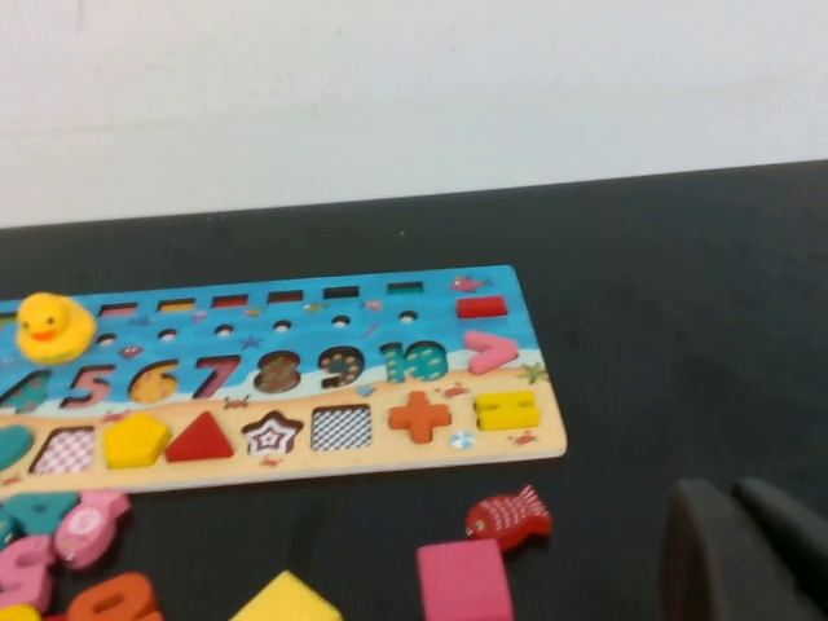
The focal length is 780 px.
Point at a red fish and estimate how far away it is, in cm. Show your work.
Position in the image: (507, 516)
Endpoints: (469, 535), (545, 506)
Apparent size = √((545 − 469)² + (535 − 506)²) = 81 px
Physical size ≈ 4.1 cm
Distance = focal length × physical size / apparent size = 780 × 4.1 / 81 = 39.5 cm
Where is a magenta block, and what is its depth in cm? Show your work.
Position in the image: (465, 580)
Endpoints: (420, 588), (506, 578)
Apparent size = √((506 − 420)² + (588 − 578)²) = 87 px
Physical size ≈ 3.7 cm
Distance = focal length × physical size / apparent size = 780 × 3.7 / 87 = 33.2 cm
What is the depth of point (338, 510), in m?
0.416
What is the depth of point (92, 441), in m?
0.455
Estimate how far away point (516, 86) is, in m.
0.642
